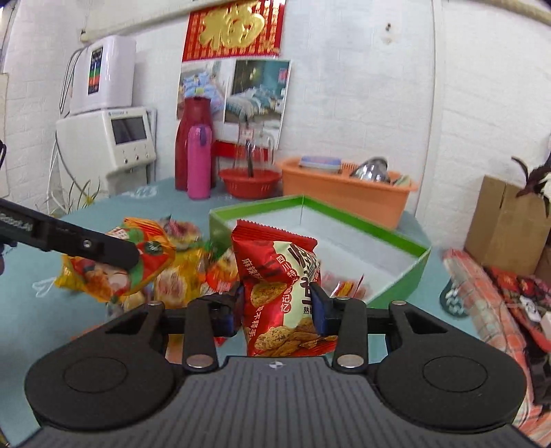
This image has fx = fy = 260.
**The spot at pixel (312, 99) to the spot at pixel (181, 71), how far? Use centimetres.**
I get 48.2 centimetres.

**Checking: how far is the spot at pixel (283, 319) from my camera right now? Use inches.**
Approximately 4.1 inches.

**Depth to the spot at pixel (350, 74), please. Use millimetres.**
Its depth is about 638 millimetres.

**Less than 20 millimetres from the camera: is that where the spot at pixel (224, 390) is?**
nope

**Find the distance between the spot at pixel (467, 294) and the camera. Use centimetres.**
48.5 centimetres.

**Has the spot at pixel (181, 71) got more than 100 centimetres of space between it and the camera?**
nope

